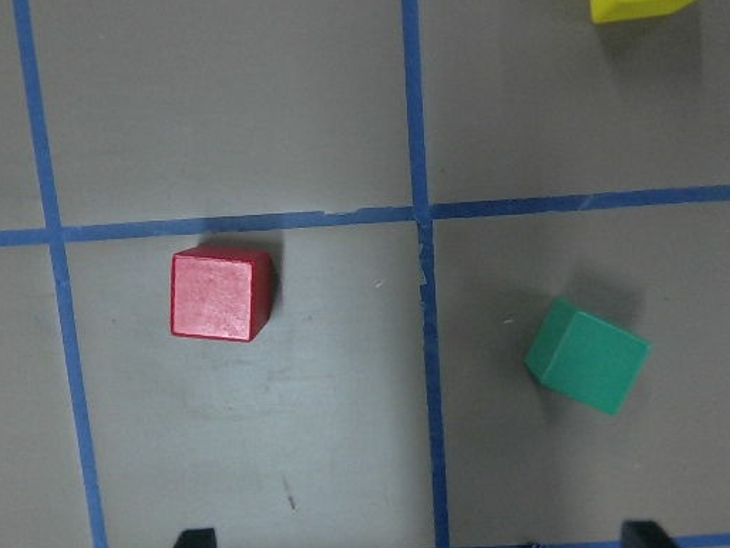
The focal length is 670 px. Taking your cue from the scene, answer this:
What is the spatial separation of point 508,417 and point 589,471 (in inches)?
2.72

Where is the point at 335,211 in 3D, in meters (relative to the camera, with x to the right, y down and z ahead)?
(-0.019, -0.040, 0.430)

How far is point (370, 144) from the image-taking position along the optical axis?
16.58 inches

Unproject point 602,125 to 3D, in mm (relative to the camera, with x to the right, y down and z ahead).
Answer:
(147, -92, 415)

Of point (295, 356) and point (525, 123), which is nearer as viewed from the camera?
point (525, 123)

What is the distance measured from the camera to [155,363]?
451mm

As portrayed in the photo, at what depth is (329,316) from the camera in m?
0.442

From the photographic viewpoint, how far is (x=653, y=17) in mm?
403

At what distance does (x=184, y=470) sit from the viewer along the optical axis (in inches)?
18.19

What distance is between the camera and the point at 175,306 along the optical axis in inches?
15.35

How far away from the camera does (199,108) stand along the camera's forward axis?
0.421 m

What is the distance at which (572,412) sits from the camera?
446 mm

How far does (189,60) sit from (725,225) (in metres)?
0.351

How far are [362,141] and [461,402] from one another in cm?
18.4

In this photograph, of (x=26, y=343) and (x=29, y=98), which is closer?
(x=29, y=98)

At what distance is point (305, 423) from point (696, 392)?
26.4 centimetres

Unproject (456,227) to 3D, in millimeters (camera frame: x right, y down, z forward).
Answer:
(58, -30, 428)

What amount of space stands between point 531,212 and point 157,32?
0.257 meters

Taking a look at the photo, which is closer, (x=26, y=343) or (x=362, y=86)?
(x=362, y=86)

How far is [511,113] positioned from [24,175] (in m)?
0.312

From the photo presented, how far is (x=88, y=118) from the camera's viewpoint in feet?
1.391
